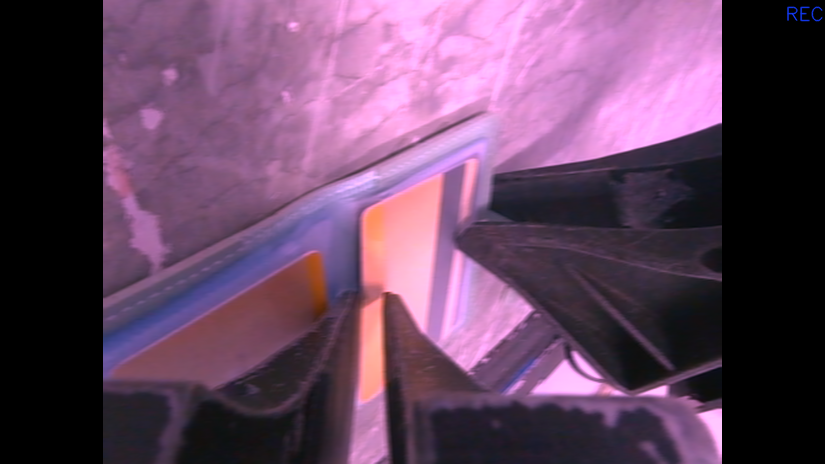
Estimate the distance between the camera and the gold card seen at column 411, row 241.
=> Approx. 6.4 inches.
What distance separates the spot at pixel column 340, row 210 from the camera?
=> Approx. 5.2 inches.
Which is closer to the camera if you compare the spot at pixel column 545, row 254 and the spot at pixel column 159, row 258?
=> The spot at pixel column 159, row 258.
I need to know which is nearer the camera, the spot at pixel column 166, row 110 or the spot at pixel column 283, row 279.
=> The spot at pixel column 166, row 110.
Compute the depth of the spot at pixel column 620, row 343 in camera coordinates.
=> Approx. 6.7 inches.
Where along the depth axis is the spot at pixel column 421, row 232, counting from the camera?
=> Approx. 6.4 inches.
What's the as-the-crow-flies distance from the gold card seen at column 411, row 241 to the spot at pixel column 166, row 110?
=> Approx. 3.5 inches.
